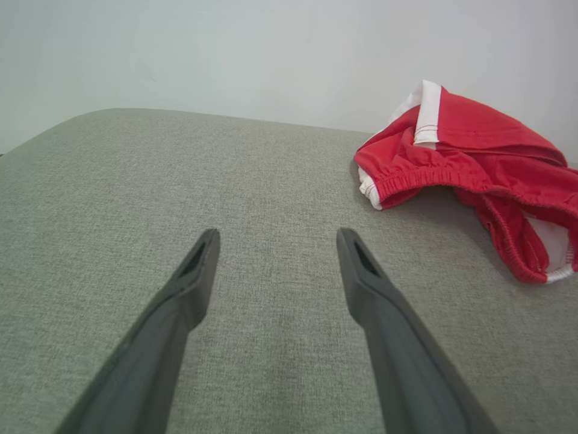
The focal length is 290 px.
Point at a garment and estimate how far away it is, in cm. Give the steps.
Location: (452, 143)
Endpoints: (493, 240), (543, 138)
Apparent size = √((543 − 493)² + (240 − 138)²) = 114 px
Actual size ≈ 8.3 cm
Distance = focal length × actual size / apparent size = 290 × 8.3 / 114 = 21.1 cm
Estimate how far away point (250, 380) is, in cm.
14.7
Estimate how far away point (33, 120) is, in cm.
59.0
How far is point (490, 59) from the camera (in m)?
0.501
